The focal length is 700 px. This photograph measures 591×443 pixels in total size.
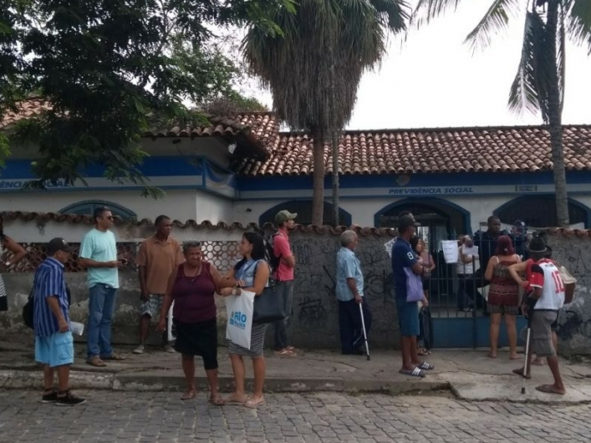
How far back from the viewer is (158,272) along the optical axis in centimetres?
826

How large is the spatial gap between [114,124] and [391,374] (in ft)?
14.3

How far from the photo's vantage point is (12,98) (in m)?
8.85

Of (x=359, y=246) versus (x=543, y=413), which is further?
(x=359, y=246)

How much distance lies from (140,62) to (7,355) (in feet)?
12.1

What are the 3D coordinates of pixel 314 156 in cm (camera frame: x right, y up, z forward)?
(43, 145, 1562)

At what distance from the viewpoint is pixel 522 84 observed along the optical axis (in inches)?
543

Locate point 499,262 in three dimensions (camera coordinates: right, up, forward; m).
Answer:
(2.53, -0.50, 8.60)

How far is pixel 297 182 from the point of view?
1813cm

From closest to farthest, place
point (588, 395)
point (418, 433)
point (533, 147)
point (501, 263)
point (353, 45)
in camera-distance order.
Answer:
point (418, 433), point (588, 395), point (501, 263), point (353, 45), point (533, 147)

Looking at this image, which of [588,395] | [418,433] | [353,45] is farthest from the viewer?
[353,45]

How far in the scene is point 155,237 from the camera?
8.25 metres

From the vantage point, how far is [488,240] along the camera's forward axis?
31.1 feet

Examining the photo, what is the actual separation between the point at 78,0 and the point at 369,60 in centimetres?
797

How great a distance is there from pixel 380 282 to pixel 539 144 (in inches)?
454

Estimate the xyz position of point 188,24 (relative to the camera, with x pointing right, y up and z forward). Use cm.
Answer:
(-130, 240, 852)

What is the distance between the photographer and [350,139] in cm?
2051

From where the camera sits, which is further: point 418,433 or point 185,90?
point 185,90

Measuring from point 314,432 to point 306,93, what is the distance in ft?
31.7

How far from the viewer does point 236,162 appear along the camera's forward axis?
17.8 metres

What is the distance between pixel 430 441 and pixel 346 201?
12815mm

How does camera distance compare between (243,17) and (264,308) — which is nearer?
(264,308)

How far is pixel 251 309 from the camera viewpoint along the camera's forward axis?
6.23m
